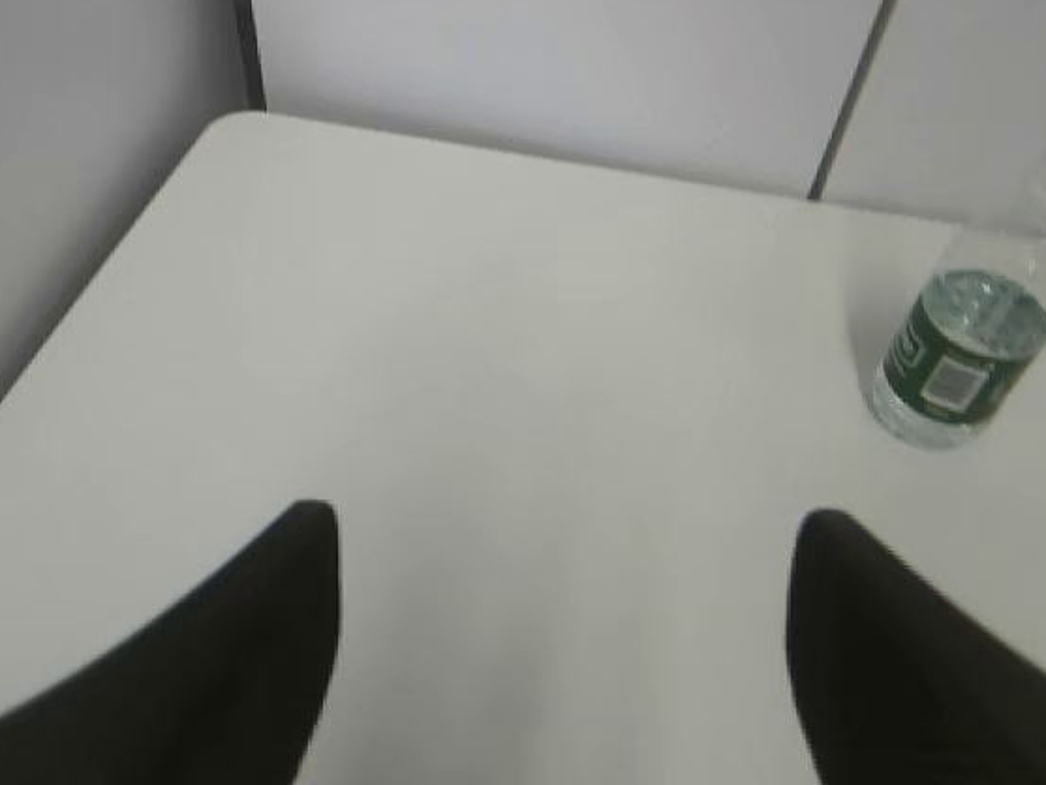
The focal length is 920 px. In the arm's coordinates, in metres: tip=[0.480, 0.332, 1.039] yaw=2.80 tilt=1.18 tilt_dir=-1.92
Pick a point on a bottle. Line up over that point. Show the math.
Bottle: pixel (973, 337)
Where the gripper would land: below the picture
Gap right in the picture ≈ 0.200 m
Gap up in the picture ≈ 0.244 m
Picture right, in the arm's axes = (cos(yaw), sin(yaw)) = (cos(2.80), sin(2.80)) = (-0.942, 0.335)
Picture up, in the arm's axes = (-sin(yaw), cos(yaw)) = (-0.335, -0.942)
Move = gap right · picture right + gap up · picture up = 0.200 · (-0.942, 0.335) + 0.244 · (-0.335, -0.942) = (-0.270, -0.163) m
Target = tip + move = (0.480, 0.332) + (-0.270, -0.163) = (0.210, 0.169) m
Length of the move = √((-0.270)² + (-0.163)²) = 0.315 m
Lined up already (within 0.02 m)? 0.315 ≥ 0.02, so no
